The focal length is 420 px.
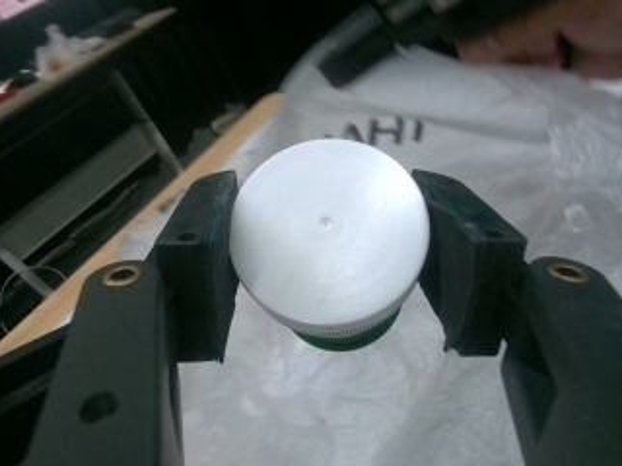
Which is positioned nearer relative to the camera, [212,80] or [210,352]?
[210,352]

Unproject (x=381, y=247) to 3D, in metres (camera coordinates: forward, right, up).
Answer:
(0.093, 0.015, -0.003)

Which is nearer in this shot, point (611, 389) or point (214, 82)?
point (611, 389)

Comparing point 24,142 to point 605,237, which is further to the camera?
point 24,142

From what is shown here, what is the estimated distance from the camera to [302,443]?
25.5 cm

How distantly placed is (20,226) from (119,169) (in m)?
0.44

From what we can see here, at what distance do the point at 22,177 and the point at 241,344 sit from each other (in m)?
1.57

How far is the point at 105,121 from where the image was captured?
1.72 m

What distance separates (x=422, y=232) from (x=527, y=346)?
1.23 inches

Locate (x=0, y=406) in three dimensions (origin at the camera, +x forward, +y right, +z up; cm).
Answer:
(6.3, -4.8, -2.7)

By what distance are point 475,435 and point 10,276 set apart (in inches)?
69.38

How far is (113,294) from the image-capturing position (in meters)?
0.07

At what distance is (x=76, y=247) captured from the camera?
1941 mm

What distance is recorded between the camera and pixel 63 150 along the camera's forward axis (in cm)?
160.9

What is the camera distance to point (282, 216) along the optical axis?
9.7cm

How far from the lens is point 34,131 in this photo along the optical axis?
149.5 centimetres

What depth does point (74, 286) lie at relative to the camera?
0.50 metres

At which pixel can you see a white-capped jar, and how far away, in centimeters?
[331,245], 9.3 centimeters
